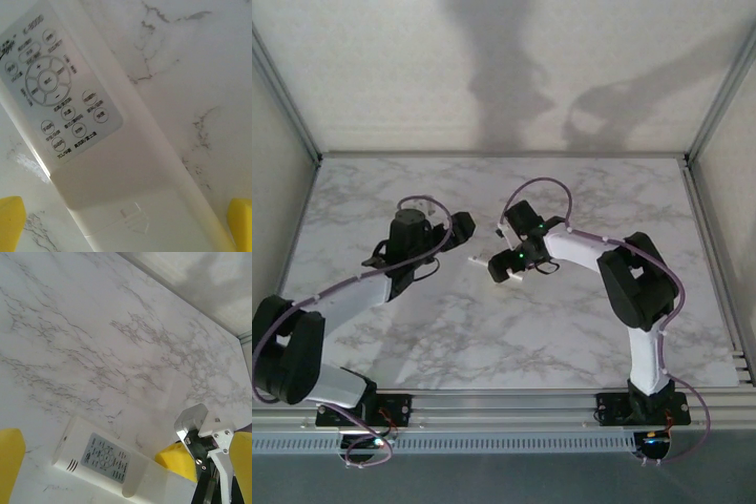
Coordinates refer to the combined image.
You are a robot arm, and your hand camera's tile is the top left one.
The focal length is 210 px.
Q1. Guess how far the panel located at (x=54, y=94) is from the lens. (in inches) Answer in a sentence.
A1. The estimated depth of the panel located at (x=54, y=94) from the camera is 3.4 in.

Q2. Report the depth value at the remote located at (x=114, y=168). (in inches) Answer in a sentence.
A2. The depth of the remote located at (x=114, y=168) is 3.3 in.

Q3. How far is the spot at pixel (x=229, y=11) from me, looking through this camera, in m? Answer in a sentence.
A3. The spot at pixel (x=229, y=11) lies at roughly 0.088 m from the camera.

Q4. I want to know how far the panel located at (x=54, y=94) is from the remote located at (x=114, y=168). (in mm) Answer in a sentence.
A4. The panel located at (x=54, y=94) and the remote located at (x=114, y=168) are 39 mm apart.

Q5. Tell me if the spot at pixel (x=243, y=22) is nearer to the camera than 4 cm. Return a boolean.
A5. False

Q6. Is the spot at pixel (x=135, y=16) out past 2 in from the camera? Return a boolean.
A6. True

